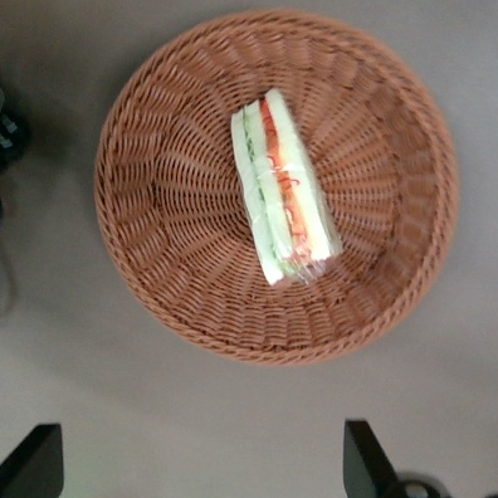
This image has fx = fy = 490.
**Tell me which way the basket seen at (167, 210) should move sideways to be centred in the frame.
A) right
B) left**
A

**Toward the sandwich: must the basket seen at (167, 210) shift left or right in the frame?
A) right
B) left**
A

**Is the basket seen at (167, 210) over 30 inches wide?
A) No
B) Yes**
A

